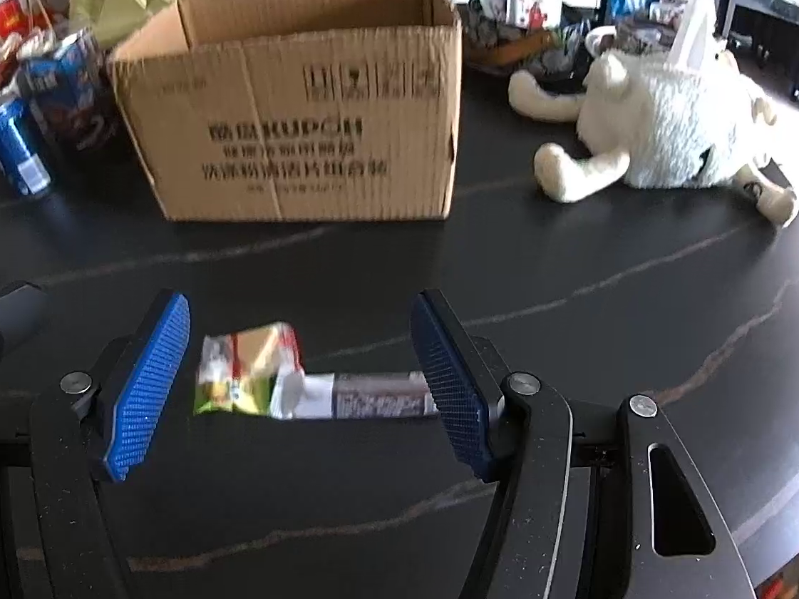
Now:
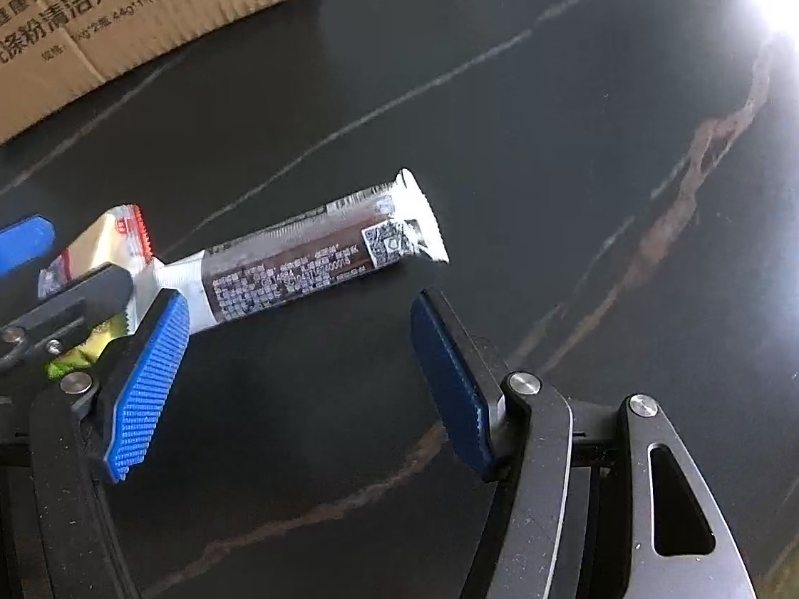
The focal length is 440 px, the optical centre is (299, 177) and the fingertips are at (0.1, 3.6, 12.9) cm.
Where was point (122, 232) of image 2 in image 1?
[282, 343]
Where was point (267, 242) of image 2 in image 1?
[375, 383]
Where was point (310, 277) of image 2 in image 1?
[391, 409]
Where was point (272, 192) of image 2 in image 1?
[381, 352]
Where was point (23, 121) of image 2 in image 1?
[205, 215]
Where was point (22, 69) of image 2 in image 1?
[227, 188]
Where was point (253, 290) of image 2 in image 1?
[359, 406]
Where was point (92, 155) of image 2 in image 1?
[259, 272]
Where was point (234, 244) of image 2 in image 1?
[354, 377]
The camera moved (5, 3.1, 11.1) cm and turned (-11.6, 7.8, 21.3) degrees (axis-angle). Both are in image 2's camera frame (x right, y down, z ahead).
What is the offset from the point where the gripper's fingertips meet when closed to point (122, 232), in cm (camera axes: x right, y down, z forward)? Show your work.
Same point in image 1: (282, 343)
Lens distortion: too large to triangulate
Depth ≈ 16.1 cm
Right of the camera ≈ -6.9 cm
Down from the camera ≈ 2.1 cm
Offset = (right, down, depth) − fingertips = (-6.9, 2.1, 16.1) − (0.1, 3.6, 12.9) = (-7.0, -1.5, 3.2) cm
Would closing now pinch that exact spot? no
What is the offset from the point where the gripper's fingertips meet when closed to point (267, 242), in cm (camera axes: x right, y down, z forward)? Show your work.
Same point in image 1: (375, 383)
Lens distortion: too large to triangulate
Depth ≈ 13.4 cm
Right of the camera = (x − centre x) × depth ÷ focal length = (267 − 299) × 13.4 ÷ 440 = -1.0 cm
Down from the camera = (y − centre y) × depth ÷ focal length = (242 − 177) × 13.4 ÷ 440 = 2.0 cm
Offset = (right, down, depth) − fingertips = (-1.0, 2.0, 13.4) − (0.1, 3.6, 12.9) = (-1.1, -1.6, 0.5) cm
Would closing now pinch that exact spot? maybe
